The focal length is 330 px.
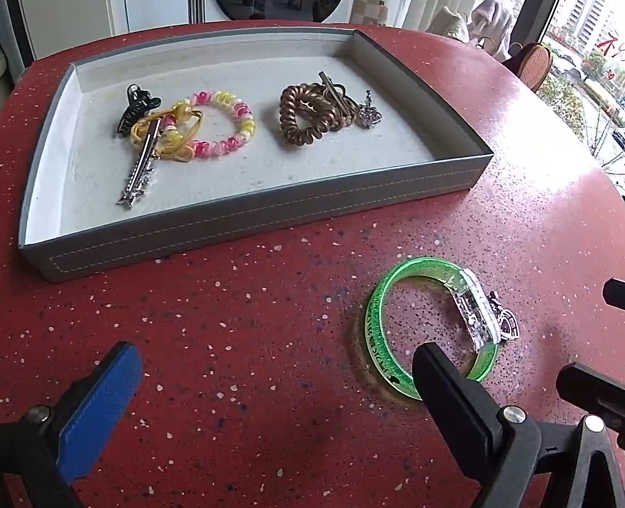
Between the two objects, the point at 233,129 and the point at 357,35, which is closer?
the point at 233,129

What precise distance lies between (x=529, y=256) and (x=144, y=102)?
0.967ft

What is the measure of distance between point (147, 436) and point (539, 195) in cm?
34.1

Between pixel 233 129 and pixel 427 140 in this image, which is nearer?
pixel 233 129

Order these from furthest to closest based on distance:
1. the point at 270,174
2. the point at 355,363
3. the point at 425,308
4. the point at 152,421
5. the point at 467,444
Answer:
the point at 270,174 > the point at 425,308 > the point at 355,363 > the point at 152,421 > the point at 467,444

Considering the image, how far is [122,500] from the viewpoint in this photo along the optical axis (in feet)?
0.30

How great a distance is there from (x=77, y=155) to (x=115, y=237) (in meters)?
0.11

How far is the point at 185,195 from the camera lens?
0.17 m

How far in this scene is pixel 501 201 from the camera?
0.23 m

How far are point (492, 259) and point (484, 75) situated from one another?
36.3 centimetres

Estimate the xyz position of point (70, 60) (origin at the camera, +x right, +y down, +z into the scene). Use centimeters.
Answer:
(-28.8, -24.0, 26.4)

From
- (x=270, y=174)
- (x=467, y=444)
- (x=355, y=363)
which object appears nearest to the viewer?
(x=467, y=444)

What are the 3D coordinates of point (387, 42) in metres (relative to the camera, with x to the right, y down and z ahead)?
(0.110, -0.288, 0.374)

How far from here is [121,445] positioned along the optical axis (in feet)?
0.34

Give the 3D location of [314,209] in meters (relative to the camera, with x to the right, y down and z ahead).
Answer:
(0.001, -0.023, 0.170)

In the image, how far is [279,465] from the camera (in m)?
0.12

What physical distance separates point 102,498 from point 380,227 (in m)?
0.20

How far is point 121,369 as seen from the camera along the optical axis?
87 millimetres

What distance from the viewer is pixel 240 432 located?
12.0 centimetres

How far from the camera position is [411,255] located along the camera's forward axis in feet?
0.60

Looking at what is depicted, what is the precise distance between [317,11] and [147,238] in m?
1.27

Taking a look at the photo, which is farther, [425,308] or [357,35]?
[357,35]

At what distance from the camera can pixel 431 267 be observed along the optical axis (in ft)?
0.55
